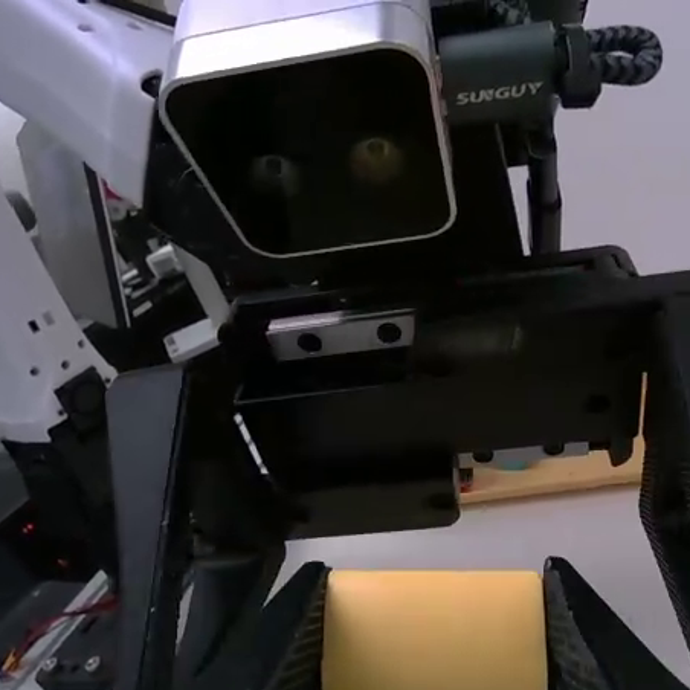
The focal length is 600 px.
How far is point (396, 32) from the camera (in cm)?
8.2
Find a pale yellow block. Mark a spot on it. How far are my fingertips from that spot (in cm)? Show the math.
Where the fingertips would meet: pixel (433, 592), depth ~ 9.5 cm
Pale yellow block: pixel (432, 649), depth ~ 8.2 cm
Forward = object depth - fingertip depth = 8.2 - 9.5 = -1.3 cm
Right of the fingertips ~ 0.0 cm
Down from the fingertips ~ 0.3 cm
Distance = sqrt(forward**2 + right**2 + down**2) = sqrt((-1.3)**2 + 0.0**2 + 0.3**2) = 1.3 cm
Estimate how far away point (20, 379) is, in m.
0.354
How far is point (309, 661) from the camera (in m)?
0.078
